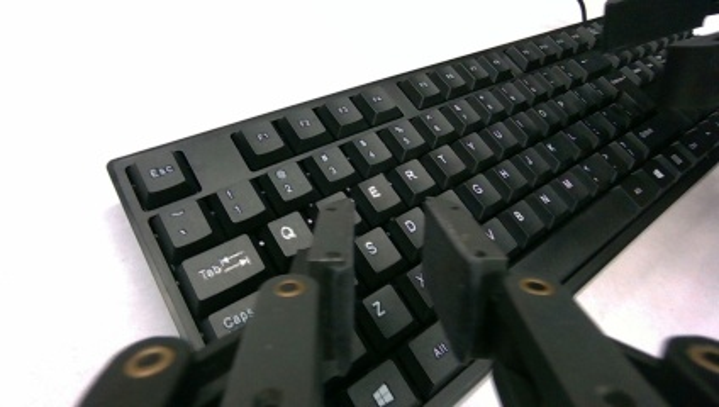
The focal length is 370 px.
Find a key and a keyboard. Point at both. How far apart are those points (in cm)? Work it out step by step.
Key: pixel (163, 182), depth ≈ 12.3 cm
Keyboard: pixel (523, 131), depth ≈ 18.3 cm
Offset across the image ≈ 15.0 cm
Depth offset = 18.3 − 12.3 = 6.0 cm
Straight-line distance = √(offset across the image² + depth offset²) = √(15.0² + 6.0²) = 16.2 cm
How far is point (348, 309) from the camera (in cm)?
7.7
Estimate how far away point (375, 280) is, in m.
0.126
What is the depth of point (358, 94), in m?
0.168
